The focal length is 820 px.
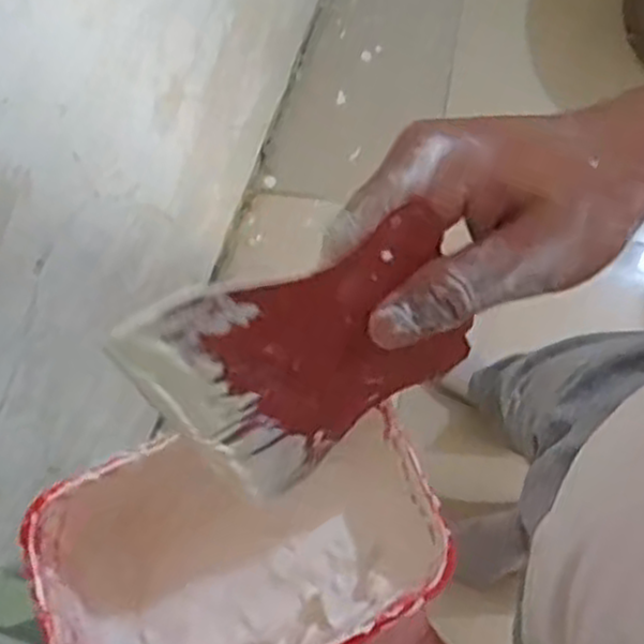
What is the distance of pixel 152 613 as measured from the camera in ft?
1.266

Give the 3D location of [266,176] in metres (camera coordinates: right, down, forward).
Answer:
(-0.106, -0.281, 1.565)

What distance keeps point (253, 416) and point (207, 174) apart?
107.7 centimetres

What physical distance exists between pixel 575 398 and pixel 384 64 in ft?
3.678

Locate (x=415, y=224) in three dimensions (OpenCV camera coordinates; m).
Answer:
(0.030, -0.032, 0.262)

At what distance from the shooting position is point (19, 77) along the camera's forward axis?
2.390 feet

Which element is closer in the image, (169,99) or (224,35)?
(169,99)

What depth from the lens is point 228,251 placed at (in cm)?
149.7

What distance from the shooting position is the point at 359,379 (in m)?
0.312

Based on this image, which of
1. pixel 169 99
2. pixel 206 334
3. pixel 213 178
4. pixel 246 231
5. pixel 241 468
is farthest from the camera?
pixel 246 231

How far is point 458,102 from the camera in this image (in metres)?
1.773

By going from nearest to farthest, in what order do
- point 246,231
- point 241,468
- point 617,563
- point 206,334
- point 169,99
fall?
1. point 206,334
2. point 241,468
3. point 617,563
4. point 169,99
5. point 246,231

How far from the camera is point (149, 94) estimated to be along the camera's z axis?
1.009 meters

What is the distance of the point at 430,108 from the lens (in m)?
1.676

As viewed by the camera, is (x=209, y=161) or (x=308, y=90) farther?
(x=308, y=90)

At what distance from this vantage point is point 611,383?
2.169 ft

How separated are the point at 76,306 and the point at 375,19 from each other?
95.5 cm

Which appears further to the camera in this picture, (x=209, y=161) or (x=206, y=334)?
(x=209, y=161)

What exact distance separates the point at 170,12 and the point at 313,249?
64.3 centimetres

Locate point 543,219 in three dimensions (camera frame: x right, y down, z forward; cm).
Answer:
(7.2, -3.4, 26.3)

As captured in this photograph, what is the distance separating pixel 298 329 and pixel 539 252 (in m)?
0.083

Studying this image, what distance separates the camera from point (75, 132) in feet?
2.889

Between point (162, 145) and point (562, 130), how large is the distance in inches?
36.29
